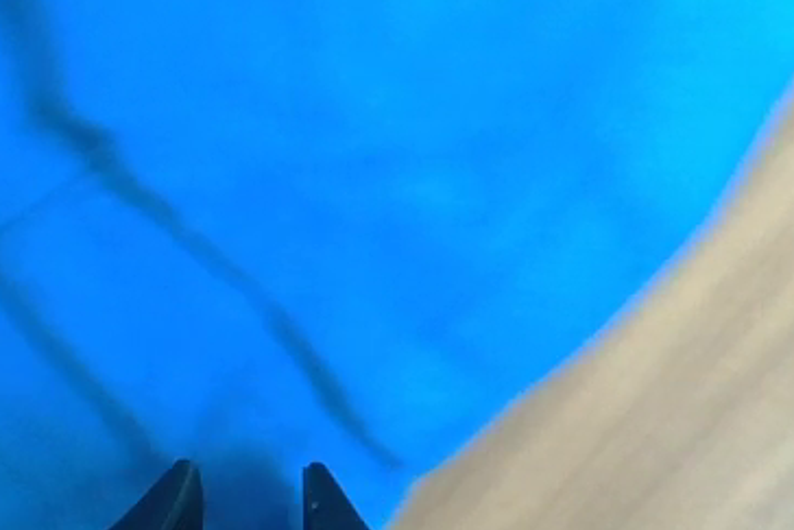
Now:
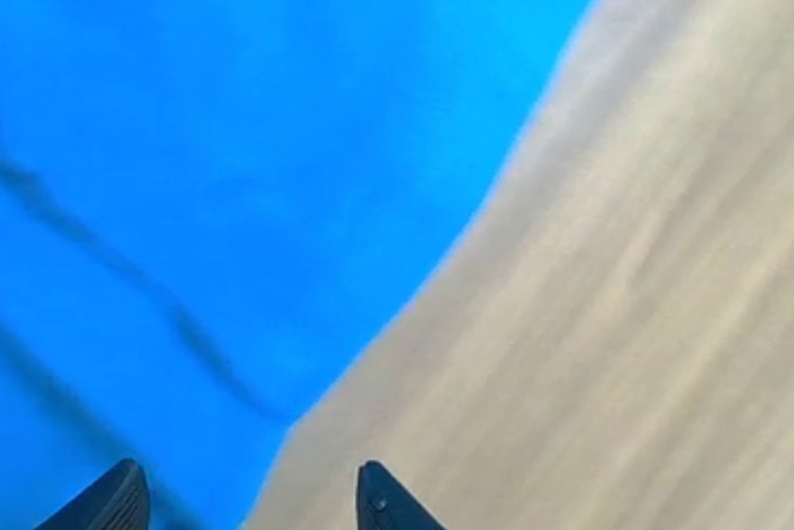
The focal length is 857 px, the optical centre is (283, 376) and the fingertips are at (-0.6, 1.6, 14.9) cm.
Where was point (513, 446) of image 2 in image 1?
[643, 474]
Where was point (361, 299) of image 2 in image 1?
[535, 330]
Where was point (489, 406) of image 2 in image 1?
[629, 431]
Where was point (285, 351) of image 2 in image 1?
[421, 385]
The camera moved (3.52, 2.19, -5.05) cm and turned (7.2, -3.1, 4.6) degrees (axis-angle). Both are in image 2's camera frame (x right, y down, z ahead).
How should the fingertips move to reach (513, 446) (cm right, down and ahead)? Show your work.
Match in image 1: (643, 474)
Lens distortion: small
Without the rotation = (643, 474) rotated by (-7.2, 3.1, -4.6) degrees = (719, 556)
Shift in x = 719 − 513 = 206 px
Pixels from centre = 719 − 283 = 436 px
Depth = (focal length × move right − pixels from centre × move ahead) / shift = (857 × 3.52 − 436 × (-5.05)) / 206 = (3016.64 − (-2201.8)) / 206 = 5218.44 / 206 = 25.3 cm
Right of the camera = (x − centre x) × depth / focal length = (513 − 283) × 25.3 / 857 = 6.8 cm
Down from the camera = (y − centre y) × depth / focal length = (446 − 376) × 25.3 / 857 = 2.1 cm
From the fingertips = (right, down, depth) − fingertips = (6.8, 2.1, 25.3) − (-0.6, 1.6, 14.9) = (7.4, 0.5, 10.4) cm
Between the fingers? no
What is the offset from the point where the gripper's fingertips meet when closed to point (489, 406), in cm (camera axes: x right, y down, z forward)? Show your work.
Match in image 1: (629, 431)
Lens distortion: small
Without the rotation = (629, 431) rotated by (-7.2, 3.1, -4.6) degrees = (698, 512)
Shift in x = 698 − 489 = 209 px
Pixels from centre = 698 − 283 = 415 px
Depth = (focal length × move right − pixels from centre × move ahead) / shift = (857 × 3.52 − 415 × (-5.05)) / 209 = (3016.64 − (-2095.75)) / 209 = 5112.39 / 209 = 24.5 cm
Right of the camera = (x − centre x) × depth / focal length = (489 − 283) × 24.5 / 857 = 5.9 cm
Down from the camera = (y − centre y) × depth / focal length = (406 − 376) × 24.5 / 857 = 0.9 cm
From the fingertips = (right, down, depth) − fingertips = (5.9, 0.9, 24.5) − (-0.6, 1.6, 14.9) = (6.5, -0.7, 9.6) cm
Between the fingers? no
